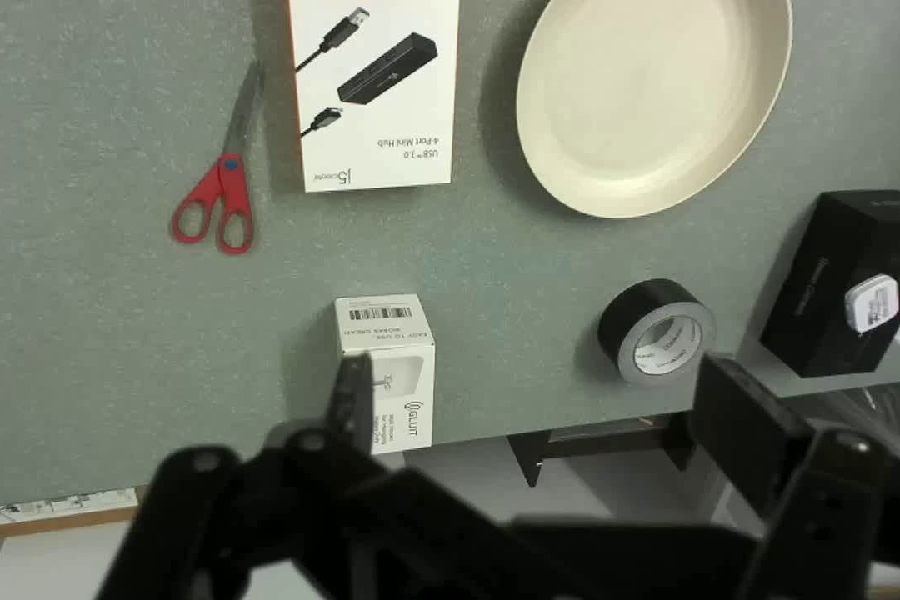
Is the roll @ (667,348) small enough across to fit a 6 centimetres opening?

no

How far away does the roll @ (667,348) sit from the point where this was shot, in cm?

72.3 centimetres

